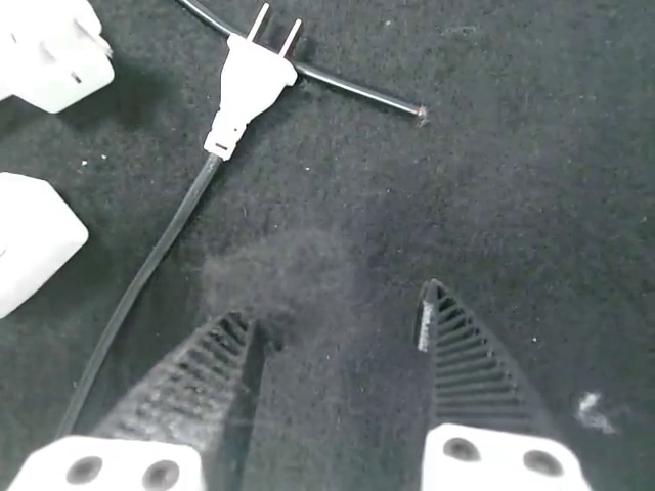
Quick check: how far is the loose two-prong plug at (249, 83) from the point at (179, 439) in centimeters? 11.7 centimeters
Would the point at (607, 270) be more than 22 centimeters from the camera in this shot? no
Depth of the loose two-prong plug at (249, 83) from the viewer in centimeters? 15.8 centimeters
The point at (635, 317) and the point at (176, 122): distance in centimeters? 16.8 centimeters
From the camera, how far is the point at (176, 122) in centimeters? 17.0 centimeters
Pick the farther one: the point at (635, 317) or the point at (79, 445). the point at (635, 317)
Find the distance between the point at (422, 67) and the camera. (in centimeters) 16.0 centimeters
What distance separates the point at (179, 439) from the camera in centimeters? 8.2 centimeters
